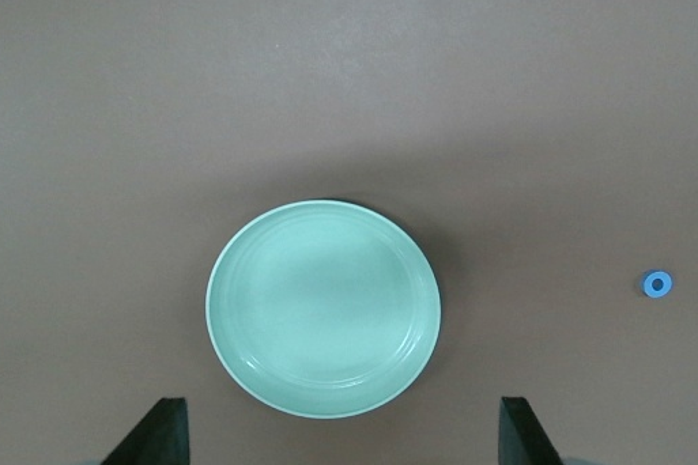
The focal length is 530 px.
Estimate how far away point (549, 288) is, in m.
0.472
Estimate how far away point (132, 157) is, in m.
0.444
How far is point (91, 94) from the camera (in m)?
0.432
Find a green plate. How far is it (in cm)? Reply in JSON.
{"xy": [324, 299], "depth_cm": 46.8}
